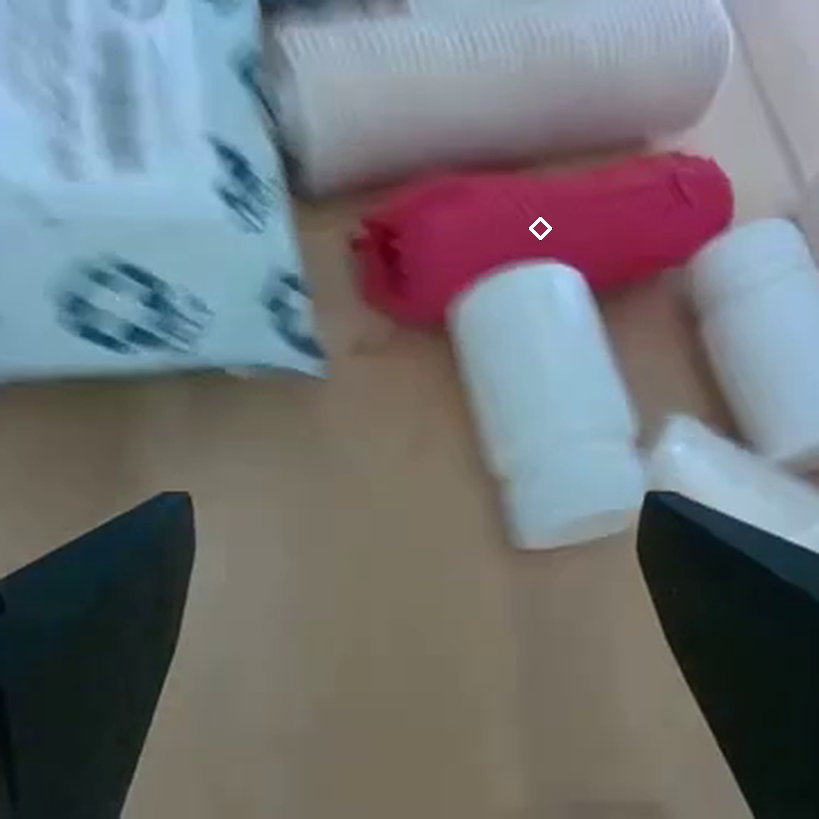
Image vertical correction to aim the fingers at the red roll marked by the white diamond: up
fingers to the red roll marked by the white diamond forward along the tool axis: 0.108 meters
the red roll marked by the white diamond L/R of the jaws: right
